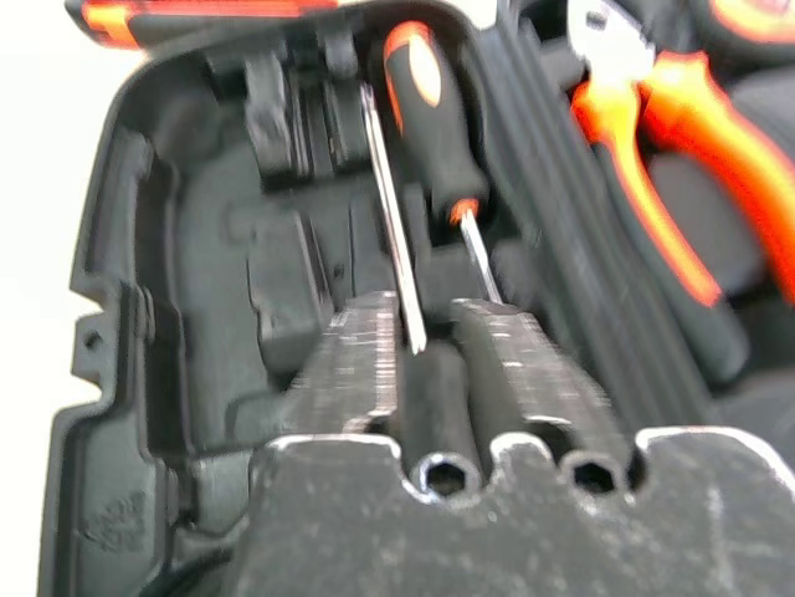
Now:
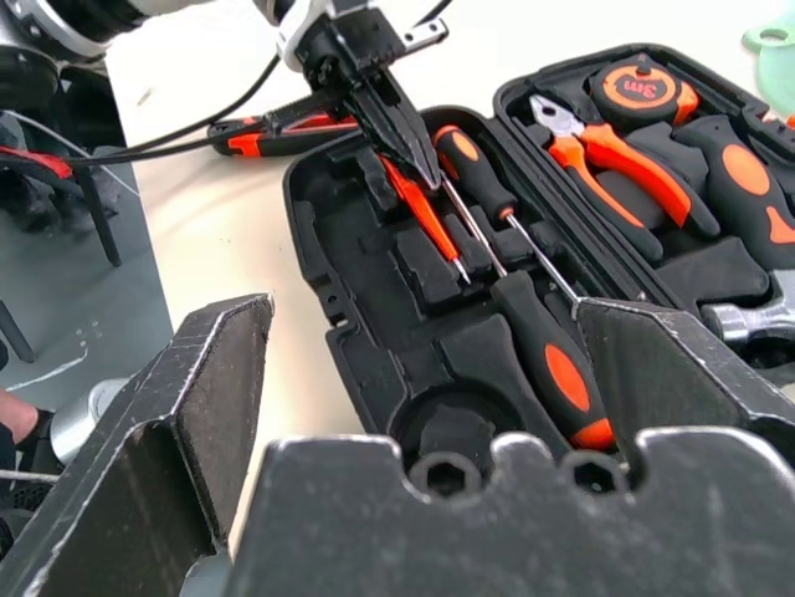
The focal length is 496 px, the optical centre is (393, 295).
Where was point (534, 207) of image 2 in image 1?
[514, 211]
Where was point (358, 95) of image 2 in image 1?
out of view
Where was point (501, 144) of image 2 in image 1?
[489, 79]
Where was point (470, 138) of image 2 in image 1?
[441, 58]
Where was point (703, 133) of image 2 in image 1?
out of view
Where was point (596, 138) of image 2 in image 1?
[671, 86]
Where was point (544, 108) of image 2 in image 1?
[589, 14]
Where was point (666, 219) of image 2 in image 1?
[769, 281]
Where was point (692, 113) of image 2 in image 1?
out of view
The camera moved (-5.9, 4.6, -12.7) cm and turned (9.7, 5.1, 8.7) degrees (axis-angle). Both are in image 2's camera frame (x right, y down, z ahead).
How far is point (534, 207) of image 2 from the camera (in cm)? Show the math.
Same point in image 1: (514, 211)
Lens distortion: small
Corrected for the turn = (514, 211) rotated by (-9.7, -5.1, -8.7) degrees = (459, 283)
Disparity in y = 283 - 207 = 76 px
Pixels from centre = 283 - 295 = -12 px
Depth = (focal length * move down - pixels from centre * move ahead) / disparity = (496 * 4.6 - (-12) * (-12.7)) / 76 = (2281.6 - 152.4) / 76 = 2129.2 / 76 = 28.0 cm
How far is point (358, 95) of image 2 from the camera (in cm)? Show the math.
Same point in image 1: out of view, so can't triangulate
Depth: about 27.2 cm
